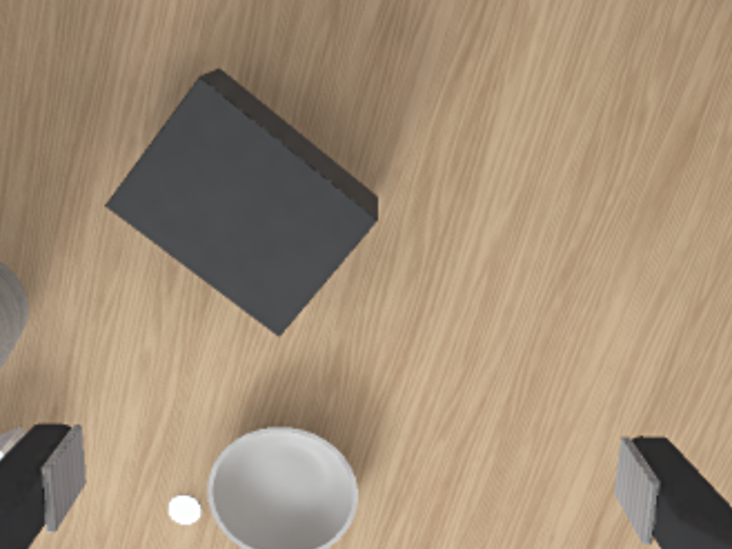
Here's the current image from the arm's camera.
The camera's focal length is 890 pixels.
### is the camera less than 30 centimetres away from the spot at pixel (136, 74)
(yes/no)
No.

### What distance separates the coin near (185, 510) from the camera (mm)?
544 millimetres.

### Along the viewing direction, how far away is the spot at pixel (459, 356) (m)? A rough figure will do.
0.52 metres.

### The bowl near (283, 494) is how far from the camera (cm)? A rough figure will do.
54 centimetres.

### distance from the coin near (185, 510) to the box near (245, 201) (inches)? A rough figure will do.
9 inches.

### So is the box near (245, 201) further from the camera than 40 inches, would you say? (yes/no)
No.

